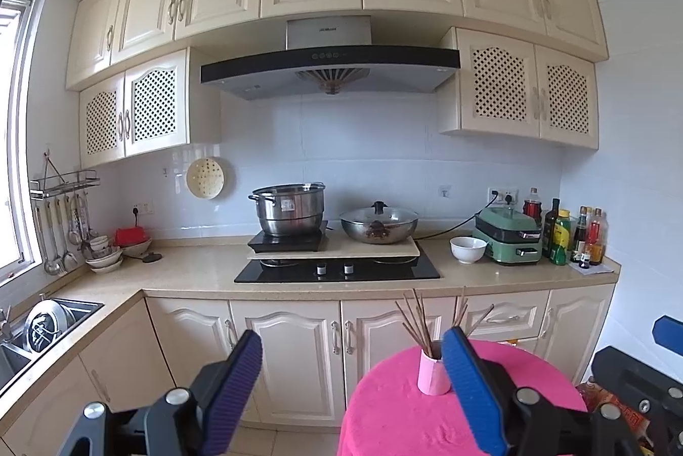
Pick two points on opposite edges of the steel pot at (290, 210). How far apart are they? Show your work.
Real size ~ 26.3 cm
Edges: (257, 212), (323, 207)
Size in the image = sqrt((323 - 257)**2 + (212 - 207)**2) = 66 px
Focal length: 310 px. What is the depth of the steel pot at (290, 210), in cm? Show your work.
Distance = focal length * real size / size in the image = 310 * 26.3 / 66 = 123.5 cm
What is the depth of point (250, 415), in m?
1.260
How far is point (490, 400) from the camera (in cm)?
7.5
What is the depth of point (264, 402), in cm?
122.1
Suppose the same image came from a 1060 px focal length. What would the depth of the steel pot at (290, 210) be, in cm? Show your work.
Distance = focal length * real size / size in the image = 1060 * 26.3 / 66 = 422.4 cm
